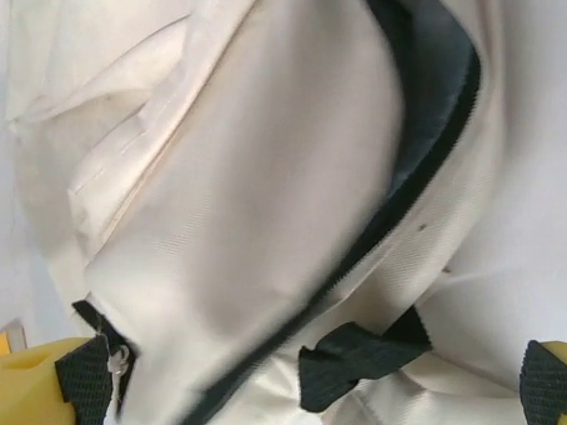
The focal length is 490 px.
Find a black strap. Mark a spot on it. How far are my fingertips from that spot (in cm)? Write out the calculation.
Where the fingertips would meet: at (315, 364), depth ≈ 9.4 cm
Black strap: at (351, 354), depth ≈ 18.9 cm
Ahead = object depth − fingertip depth = 18.9 − 9.4 = 9.5 cm
Right of the fingertips ≈ 1.6 cm
Down from the fingertips ≈ 3.1 cm
Total distance = √(ahead² + right² + down²) = √(9.5² + 1.6² + 3.1²) = 10.1 cm
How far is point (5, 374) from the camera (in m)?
0.07
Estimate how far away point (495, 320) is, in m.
0.21
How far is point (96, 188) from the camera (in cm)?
31.1
